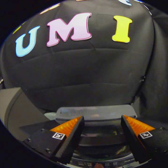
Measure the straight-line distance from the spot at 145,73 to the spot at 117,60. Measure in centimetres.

approximately 35.8cm

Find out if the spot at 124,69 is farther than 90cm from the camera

nope

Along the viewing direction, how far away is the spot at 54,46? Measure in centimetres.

approximately 49.4cm

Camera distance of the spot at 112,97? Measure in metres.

approximately 0.750m

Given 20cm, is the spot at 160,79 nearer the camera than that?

nope

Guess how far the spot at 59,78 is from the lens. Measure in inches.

approximately 25.3in

